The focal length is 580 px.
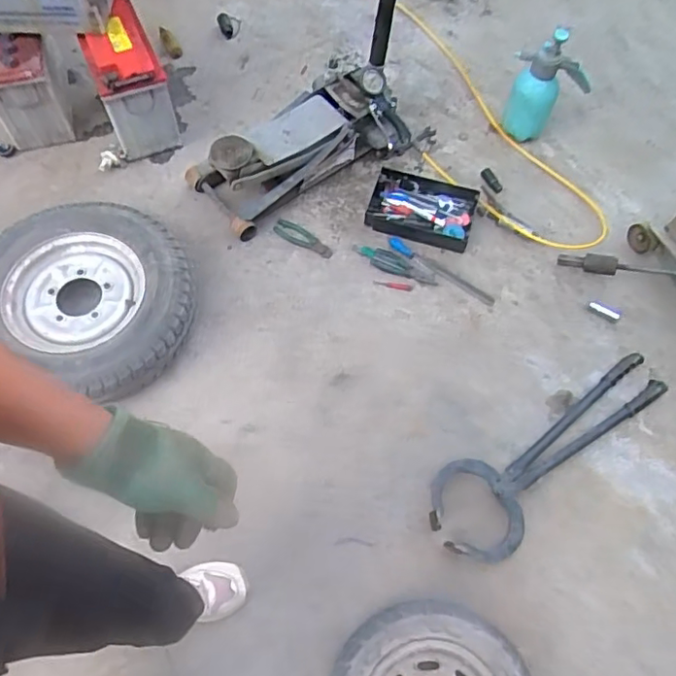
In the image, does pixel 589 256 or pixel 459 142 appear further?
pixel 459 142

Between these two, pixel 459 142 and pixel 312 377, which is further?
pixel 459 142

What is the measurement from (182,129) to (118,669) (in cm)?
138.5

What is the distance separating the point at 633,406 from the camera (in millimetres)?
1321

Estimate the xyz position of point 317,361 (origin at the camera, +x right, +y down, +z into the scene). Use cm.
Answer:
(-5.1, 5.9, 143.6)

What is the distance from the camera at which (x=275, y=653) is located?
3.891 ft

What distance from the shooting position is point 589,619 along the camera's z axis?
45.80 inches

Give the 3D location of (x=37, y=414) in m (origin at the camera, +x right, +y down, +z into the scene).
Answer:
(-0.196, 0.050, 0.381)

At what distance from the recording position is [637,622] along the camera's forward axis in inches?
45.56

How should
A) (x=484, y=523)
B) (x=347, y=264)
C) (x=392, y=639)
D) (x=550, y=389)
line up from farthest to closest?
(x=347, y=264), (x=550, y=389), (x=484, y=523), (x=392, y=639)

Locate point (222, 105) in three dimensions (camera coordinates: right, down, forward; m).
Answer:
(-0.348, -0.704, 1.768)

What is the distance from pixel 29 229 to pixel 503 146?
4.187 feet

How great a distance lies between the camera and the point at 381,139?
1.612 m

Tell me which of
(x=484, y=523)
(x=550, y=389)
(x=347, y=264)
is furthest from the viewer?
(x=347, y=264)

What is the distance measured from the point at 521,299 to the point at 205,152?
38.08 inches

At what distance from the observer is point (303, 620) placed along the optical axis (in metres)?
1.204

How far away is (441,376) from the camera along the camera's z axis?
1.418 metres

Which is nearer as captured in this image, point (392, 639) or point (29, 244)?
point (392, 639)

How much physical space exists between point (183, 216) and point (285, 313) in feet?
1.390

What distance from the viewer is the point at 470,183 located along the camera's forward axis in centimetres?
160.2

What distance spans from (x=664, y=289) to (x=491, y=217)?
0.452 m

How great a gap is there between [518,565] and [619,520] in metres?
0.245

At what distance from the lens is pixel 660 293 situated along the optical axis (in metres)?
1.379
